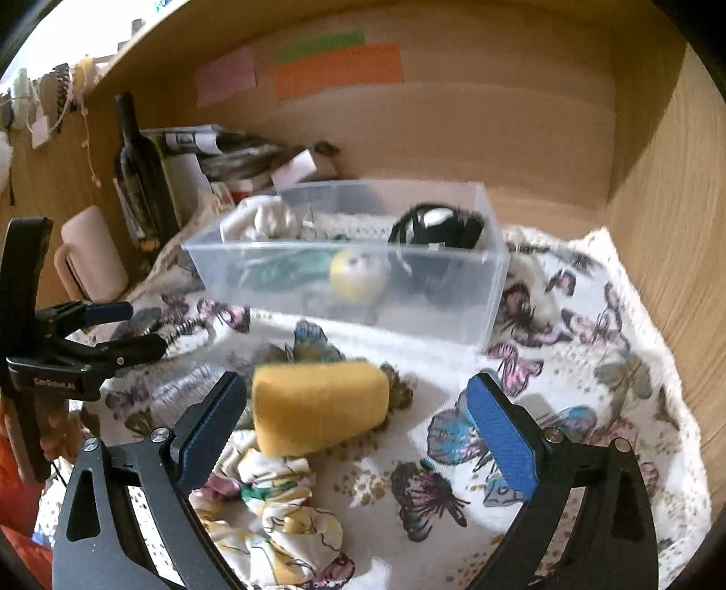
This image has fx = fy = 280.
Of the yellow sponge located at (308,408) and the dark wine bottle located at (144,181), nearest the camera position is the yellow sponge.
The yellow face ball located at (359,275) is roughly 3.8 cm across.
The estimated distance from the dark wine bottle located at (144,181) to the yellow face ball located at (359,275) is 33.2 cm.
